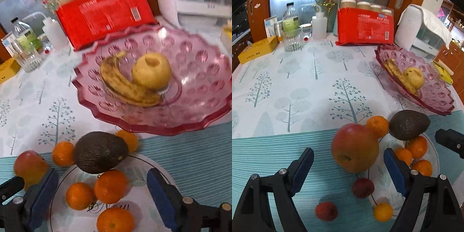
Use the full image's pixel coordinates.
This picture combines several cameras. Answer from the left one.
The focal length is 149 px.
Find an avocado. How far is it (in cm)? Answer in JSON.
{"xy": [100, 151], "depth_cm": 16.8}
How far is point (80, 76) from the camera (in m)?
0.236
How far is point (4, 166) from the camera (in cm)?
27.8
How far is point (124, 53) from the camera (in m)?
0.272
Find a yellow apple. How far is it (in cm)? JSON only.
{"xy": [151, 70], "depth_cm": 21.0}
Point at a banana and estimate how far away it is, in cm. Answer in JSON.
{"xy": [126, 87], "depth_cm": 22.2}
